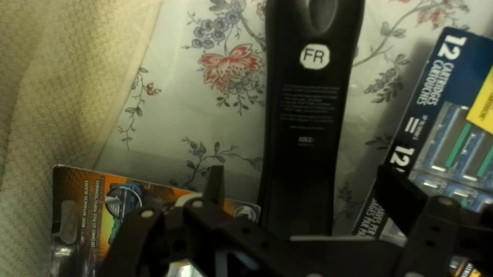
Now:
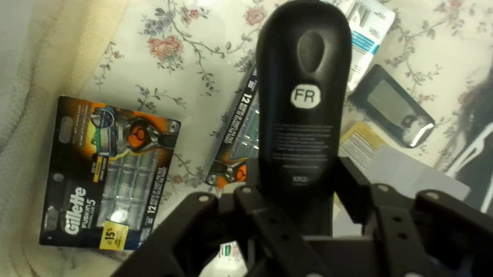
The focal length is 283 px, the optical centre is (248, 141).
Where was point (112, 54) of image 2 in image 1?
[143, 88]
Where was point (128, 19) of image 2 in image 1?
[165, 24]
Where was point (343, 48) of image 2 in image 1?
moved
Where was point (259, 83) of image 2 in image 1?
moved
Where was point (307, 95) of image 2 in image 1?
moved
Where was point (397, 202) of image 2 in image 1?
on the gripper
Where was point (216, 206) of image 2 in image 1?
on the gripper
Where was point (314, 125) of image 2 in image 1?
moved
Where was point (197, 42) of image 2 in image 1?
hidden
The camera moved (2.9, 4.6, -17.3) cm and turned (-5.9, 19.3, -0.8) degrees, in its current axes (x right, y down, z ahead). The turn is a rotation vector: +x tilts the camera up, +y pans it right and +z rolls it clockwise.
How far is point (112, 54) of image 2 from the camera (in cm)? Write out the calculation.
Match in image 1: (143, 88)
Lens distortion: small
Without the rotation = (143, 88) rotated by (5.9, -19.3, 0.8) degrees = (9, 39)
Disparity in x = 9 - 112 = -103 px
Pixels from centre = 9 - 248 = -239 px
Depth = (focal length * move right - pixels from centre * move ahead) / disparity = (283 * 2.9 - (-239) * (-17.3)) / (-103) = (820.7 - 4134.7) / (-103) = -3314 / (-103) = 32.2 cm
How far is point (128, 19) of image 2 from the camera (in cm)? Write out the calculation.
Match in image 1: (165, 24)
Lens distortion: small
Without the rotation = (165, 24) rotated by (5.9, -19.3, 0.8) degrees = (38, -40)
Disparity in x = 38 - 128 = -90 px
Pixels from centre = 38 - 248 = -210 px
Depth = (focal length * move right - pixels from centre * move ahead) / disparity = (283 * 2.9 - (-210) * (-17.3)) / (-90) = (820.7 - 3633) / (-90) = -2812.3 / (-90) = 31.2 cm
